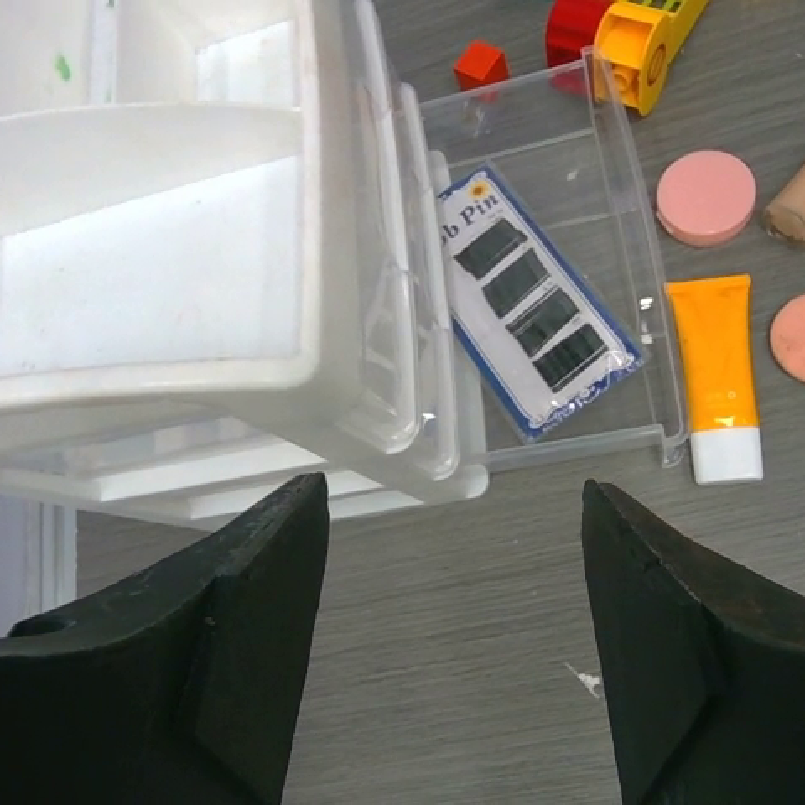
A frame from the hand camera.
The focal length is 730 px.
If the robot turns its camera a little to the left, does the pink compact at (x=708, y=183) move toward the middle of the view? no
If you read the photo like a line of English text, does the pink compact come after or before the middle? after
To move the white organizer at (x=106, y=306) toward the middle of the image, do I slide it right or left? right
